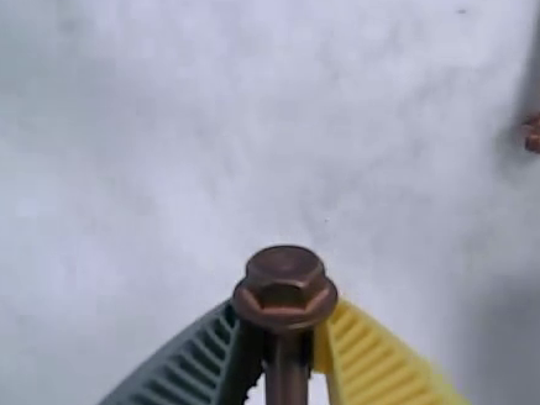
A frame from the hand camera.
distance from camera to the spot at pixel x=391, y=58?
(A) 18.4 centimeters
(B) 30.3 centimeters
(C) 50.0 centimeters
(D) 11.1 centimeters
A
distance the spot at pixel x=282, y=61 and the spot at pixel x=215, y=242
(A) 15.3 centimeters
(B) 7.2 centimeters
B
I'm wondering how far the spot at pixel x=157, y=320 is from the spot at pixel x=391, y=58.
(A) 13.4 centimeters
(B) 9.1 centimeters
A
